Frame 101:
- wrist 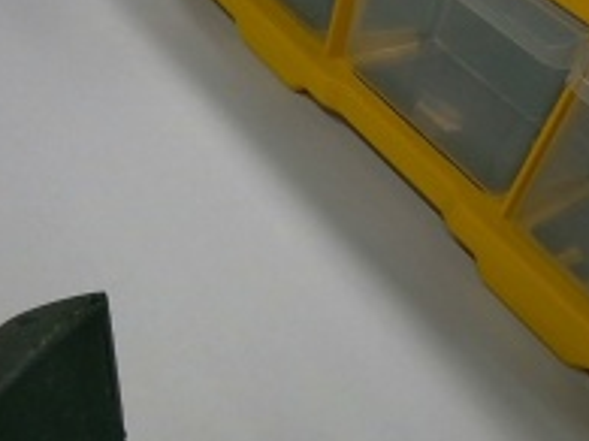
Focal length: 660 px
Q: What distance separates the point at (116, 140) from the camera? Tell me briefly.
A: The camera is 11.5 in from the point at (116, 140).
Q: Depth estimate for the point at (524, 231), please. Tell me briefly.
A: It's 9.8 in away.
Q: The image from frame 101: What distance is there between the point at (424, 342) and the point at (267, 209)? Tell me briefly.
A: My estimate is 3.4 in.
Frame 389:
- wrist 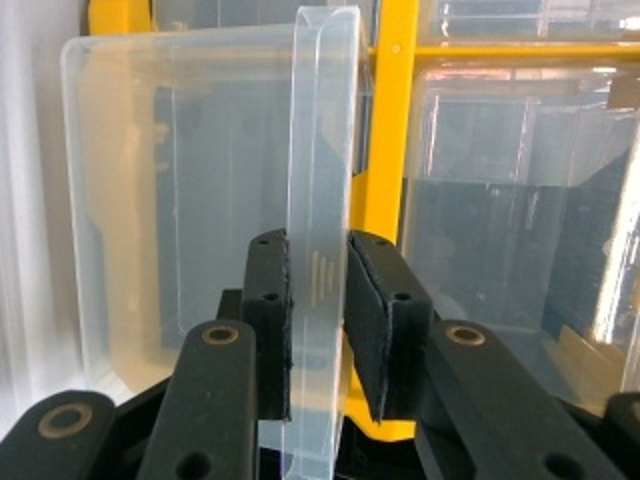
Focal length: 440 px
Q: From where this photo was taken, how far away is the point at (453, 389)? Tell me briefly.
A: That's 2.5 in.
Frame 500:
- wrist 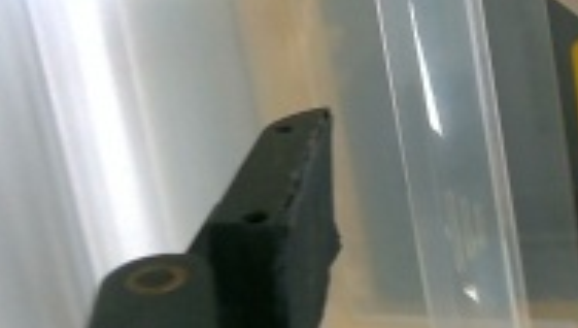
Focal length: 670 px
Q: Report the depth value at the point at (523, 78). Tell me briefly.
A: I'd say 6.5 in.
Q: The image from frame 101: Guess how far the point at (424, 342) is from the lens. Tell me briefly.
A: It's about 9.3 in away.
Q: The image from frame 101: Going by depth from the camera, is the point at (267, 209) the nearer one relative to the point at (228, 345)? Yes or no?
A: No
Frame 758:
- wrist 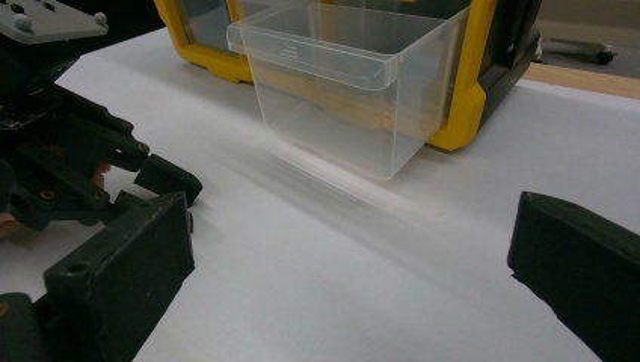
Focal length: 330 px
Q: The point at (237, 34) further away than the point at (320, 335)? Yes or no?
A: Yes
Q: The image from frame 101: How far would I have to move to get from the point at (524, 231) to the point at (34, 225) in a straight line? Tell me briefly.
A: Straight line: 7.2 in.
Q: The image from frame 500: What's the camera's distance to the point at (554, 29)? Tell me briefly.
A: Roughly 6.7 in from the viewpoint.
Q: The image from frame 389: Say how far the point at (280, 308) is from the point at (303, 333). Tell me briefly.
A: approx 0.5 in
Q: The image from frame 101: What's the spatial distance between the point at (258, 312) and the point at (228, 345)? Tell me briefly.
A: approx 0.7 in
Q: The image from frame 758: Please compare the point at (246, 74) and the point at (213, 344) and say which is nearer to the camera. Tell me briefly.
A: That would be the point at (213, 344).
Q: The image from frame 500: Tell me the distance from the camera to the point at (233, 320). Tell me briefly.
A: Somewhere near 3.1 in.
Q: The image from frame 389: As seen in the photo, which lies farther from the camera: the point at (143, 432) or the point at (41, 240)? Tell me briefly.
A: Probably the point at (41, 240).
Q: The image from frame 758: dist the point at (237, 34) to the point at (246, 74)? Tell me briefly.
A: That's roughly 6.5 in.
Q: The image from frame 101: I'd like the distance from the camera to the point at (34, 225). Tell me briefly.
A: The camera is 9.9 in from the point at (34, 225).
